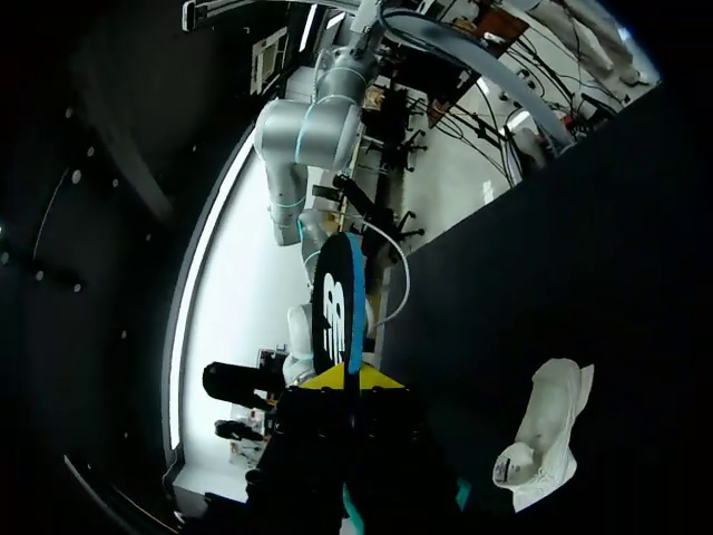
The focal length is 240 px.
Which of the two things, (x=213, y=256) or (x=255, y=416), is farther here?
(x=213, y=256)

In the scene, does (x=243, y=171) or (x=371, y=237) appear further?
(x=243, y=171)

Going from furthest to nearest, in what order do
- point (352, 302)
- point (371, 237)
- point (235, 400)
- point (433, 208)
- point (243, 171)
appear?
point (243, 171) → point (371, 237) → point (433, 208) → point (235, 400) → point (352, 302)

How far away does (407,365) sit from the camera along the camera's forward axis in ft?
2.399

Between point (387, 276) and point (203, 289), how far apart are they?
112.26 inches

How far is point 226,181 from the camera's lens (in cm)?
290.9

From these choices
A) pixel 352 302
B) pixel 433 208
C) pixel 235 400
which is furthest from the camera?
pixel 433 208

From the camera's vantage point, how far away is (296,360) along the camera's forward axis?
441mm

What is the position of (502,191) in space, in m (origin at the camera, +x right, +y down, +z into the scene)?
(1.046, -0.579, 1.347)

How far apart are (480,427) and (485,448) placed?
2.06 inches

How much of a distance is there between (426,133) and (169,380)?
15.370 ft

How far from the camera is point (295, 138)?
336 millimetres

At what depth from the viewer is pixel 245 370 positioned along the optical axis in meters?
1.896

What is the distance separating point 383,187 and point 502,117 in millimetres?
2849

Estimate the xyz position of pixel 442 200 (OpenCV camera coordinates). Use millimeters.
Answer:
(868, -720, 2123)

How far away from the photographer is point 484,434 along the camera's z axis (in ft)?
1.147

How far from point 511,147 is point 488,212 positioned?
1.812 feet

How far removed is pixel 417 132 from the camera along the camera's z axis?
282.5 cm

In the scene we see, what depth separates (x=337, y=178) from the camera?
2.465 metres

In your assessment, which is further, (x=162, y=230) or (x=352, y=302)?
(x=162, y=230)

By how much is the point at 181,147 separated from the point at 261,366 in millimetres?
3167

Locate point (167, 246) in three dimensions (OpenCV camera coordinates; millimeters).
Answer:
(-2521, -357, 2430)

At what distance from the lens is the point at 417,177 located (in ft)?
9.155
